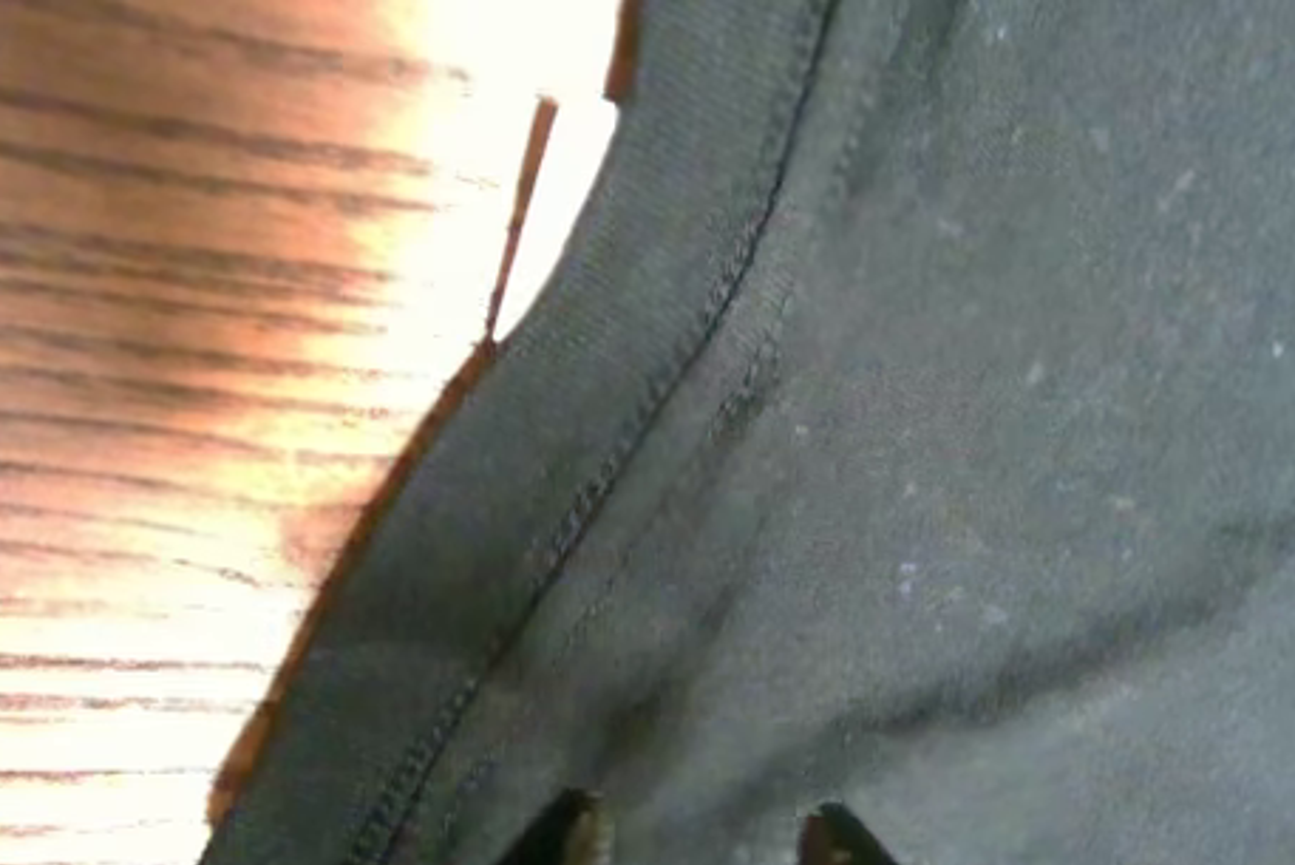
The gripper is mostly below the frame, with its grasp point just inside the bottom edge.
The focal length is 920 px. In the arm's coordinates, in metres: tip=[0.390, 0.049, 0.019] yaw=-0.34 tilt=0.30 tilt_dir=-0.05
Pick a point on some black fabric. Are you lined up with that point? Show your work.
Black fabric: pixel (1004, 497)
Going straight down, the gripper lands at: (638, 692)
Offset right in the picture: about 0.051 m
Offset up in the picture: about 0.022 m
Picture right, in the arm's axes = (cos(yaw), sin(yaw)) = (cos(-0.34), sin(-0.34)) = (0.943, -0.333)
Picture up, in the arm's axes = (-sin(yaw), cos(yaw)) = (0.333, 0.943)
Move = offset right * picture right + offset up * picture up = 0.051 * (0.943, -0.333) + 0.022 * (0.333, 0.943) = (0.055, 0.004) m
Target = tip + move = (0.390, 0.049) + (0.055, 0.004) = (0.445, 0.053) m
Length of the move = sqrt(0.055^2 + 0.004^2) = 0.055 m
Lined up (within 0.02 m)? 0.055 >= 0.02, so no
